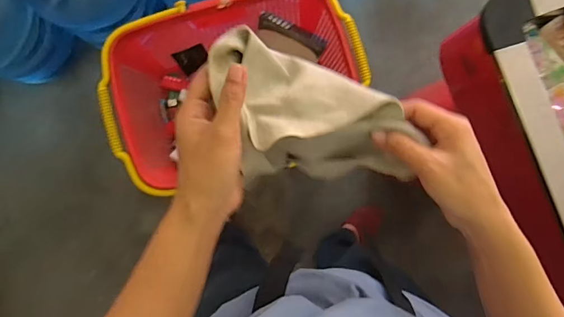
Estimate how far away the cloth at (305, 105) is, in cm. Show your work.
Edges: (209, 79), (412, 178)
Real size ≈ 21.2 cm
Size in the image = √((412 - 209)² + (178 - 79)²) = 226 px
Focal length ≈ 430 px
Distance from the camera = focal length · real size / size in the image = 430 · 21.2 / 226 = 40.3 cm
